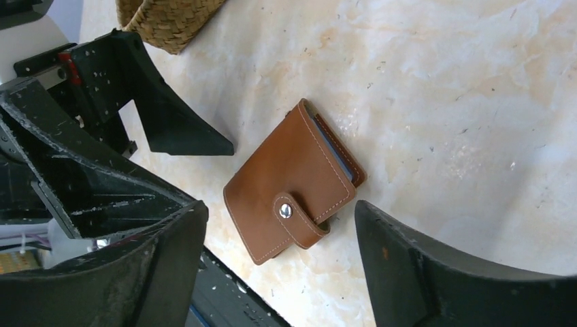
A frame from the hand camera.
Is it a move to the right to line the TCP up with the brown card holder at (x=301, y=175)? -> yes
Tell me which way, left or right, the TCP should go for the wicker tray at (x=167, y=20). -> left
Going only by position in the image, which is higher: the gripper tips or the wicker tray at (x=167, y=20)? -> the wicker tray at (x=167, y=20)
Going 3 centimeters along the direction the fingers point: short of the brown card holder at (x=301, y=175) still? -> yes
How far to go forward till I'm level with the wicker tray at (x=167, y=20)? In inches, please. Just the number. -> 7.7
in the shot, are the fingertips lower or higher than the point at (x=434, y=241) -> higher
